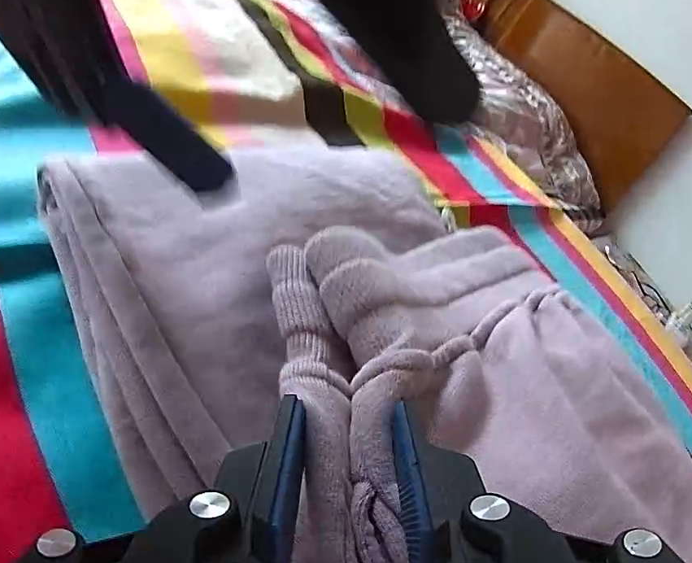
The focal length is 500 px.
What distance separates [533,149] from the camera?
1.309 metres

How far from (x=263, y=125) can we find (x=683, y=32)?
61.95 inches

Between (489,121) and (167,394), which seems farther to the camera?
(489,121)

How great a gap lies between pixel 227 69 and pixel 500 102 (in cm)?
104.3

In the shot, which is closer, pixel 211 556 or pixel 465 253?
pixel 211 556

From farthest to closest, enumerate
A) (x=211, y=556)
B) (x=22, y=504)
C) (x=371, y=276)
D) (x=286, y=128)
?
(x=286, y=128) > (x=371, y=276) > (x=22, y=504) > (x=211, y=556)

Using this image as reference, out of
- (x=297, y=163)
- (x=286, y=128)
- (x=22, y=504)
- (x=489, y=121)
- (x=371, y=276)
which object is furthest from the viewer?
(x=489, y=121)

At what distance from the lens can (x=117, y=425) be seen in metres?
0.146

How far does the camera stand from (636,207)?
143.3 centimetres

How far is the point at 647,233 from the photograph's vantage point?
1418mm

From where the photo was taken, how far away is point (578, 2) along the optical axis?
1.417 m

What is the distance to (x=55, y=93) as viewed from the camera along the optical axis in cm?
13.7

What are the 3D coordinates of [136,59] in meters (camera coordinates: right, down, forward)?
(-0.149, -0.158, 0.312)

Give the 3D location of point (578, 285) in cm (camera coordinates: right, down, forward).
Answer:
(22.3, 0.3, 44.9)

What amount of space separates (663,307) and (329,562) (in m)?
1.464

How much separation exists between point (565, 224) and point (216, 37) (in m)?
0.419

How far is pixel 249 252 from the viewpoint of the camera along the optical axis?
7.70 inches

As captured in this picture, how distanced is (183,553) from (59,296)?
0.498ft

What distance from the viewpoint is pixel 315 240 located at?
0.192 meters

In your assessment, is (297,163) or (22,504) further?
(297,163)

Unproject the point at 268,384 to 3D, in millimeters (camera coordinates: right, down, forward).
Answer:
(-26, 34, 164)

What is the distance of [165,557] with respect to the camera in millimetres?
63

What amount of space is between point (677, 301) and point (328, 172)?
1559mm
